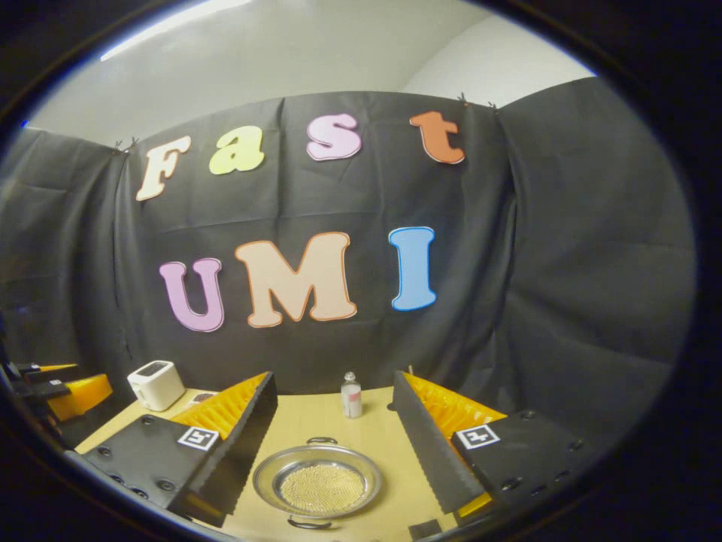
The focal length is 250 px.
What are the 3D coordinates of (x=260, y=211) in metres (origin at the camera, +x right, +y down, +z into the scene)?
(-0.324, -0.222, 0.721)

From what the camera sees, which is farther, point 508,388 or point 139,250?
point 508,388

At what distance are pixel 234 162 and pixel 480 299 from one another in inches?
42.57

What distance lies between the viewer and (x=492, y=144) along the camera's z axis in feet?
2.643

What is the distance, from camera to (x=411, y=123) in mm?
772

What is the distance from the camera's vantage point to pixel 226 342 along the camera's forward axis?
2.398ft

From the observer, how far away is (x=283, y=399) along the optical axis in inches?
29.81

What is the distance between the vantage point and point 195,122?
66.8cm

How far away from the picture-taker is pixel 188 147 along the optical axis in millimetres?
672

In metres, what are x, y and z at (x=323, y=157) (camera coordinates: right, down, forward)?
(-0.122, -0.445, 0.745)

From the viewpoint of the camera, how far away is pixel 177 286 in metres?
0.691

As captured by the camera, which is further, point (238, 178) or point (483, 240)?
point (483, 240)

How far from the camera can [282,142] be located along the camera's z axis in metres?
0.721

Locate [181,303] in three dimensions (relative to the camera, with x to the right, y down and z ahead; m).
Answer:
(-0.648, 0.133, 0.696)

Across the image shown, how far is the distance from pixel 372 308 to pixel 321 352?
24.7 centimetres

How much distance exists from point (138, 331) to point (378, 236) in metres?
1.100

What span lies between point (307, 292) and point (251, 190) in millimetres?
435

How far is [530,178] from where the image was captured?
2.405 ft

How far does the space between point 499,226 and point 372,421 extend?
907mm

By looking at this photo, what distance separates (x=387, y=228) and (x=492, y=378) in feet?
2.755
